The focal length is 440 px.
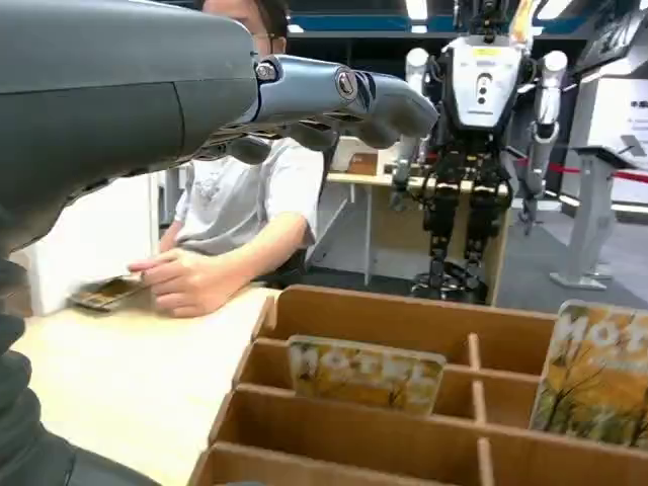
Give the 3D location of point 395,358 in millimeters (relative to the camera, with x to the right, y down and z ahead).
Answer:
(25, 40, 151)

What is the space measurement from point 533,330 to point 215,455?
0.485ft

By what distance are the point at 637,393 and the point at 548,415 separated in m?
0.03

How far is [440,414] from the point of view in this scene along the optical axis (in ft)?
0.62

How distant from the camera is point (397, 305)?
213mm

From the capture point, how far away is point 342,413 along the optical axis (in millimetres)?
172

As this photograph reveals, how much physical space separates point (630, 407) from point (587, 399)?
0.02 metres

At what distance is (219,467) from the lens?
0.16 metres

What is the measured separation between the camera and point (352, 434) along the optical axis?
17.3 centimetres

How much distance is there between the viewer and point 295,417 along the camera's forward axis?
6.97 inches

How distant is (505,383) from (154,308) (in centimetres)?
48.2

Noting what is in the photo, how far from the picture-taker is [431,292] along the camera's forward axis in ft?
9.09

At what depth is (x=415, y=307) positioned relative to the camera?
0.694 feet

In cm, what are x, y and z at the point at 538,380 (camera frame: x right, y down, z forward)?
(8.8, 5.7, 18.1)

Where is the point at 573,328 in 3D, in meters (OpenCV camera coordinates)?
(0.096, 0.033, 0.170)

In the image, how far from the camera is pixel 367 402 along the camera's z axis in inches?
6.79
